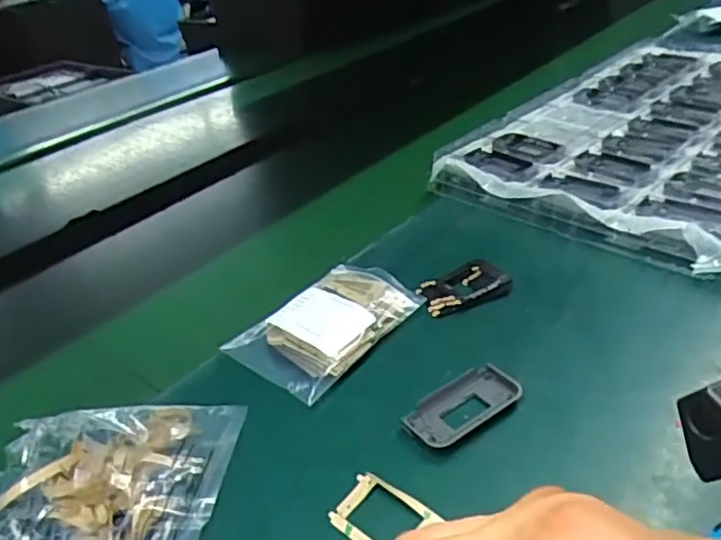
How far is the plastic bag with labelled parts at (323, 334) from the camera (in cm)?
46.2
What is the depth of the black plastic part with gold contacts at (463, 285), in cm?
49.9
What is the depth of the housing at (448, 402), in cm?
38.9
